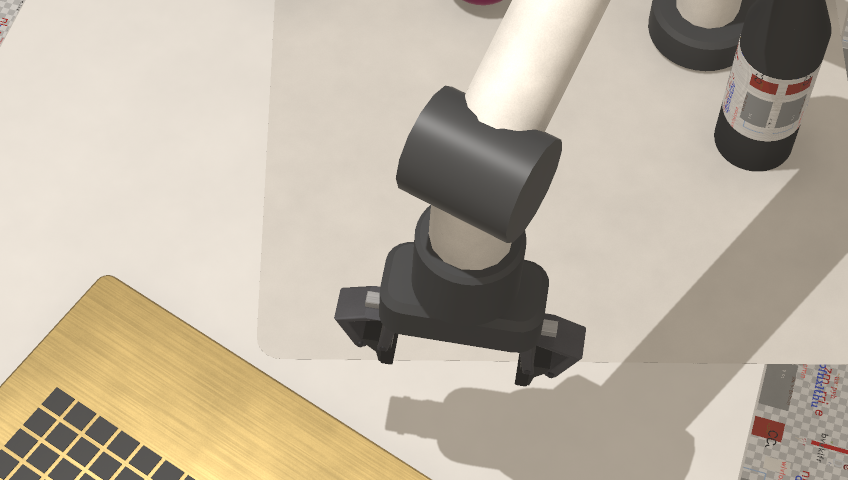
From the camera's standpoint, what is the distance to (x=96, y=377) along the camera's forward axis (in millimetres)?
1258

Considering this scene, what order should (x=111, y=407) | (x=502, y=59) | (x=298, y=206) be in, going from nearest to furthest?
(x=502, y=59) < (x=111, y=407) < (x=298, y=206)

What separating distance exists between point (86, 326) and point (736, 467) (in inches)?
18.10

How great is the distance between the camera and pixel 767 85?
1.28 meters

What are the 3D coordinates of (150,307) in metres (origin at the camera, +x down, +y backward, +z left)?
(0.048, -1.288, 0.193)

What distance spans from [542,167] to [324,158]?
1.326 feet

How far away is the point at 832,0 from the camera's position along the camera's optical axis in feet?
4.80

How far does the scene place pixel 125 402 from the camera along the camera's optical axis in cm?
124.8

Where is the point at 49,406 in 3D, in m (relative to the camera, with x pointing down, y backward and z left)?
(0.113, -1.244, 0.255)

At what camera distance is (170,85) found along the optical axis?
1404 millimetres

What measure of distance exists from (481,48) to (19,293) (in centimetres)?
40.2

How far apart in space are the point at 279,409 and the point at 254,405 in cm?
1.7

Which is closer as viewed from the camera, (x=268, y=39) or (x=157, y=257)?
(x=157, y=257)

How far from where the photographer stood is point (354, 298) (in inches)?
45.36

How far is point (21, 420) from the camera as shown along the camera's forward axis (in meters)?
1.24

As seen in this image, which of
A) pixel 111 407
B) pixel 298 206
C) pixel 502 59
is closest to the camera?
pixel 502 59

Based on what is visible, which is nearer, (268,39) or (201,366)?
(201,366)

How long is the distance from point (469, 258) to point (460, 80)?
0.39 m

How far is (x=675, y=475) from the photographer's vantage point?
124.2cm

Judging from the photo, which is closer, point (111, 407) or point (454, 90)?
point (454, 90)

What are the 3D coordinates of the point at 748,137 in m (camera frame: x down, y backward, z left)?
(-0.075, -1.341, -0.238)

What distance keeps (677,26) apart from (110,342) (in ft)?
1.61

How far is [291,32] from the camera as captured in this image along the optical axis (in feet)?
4.70
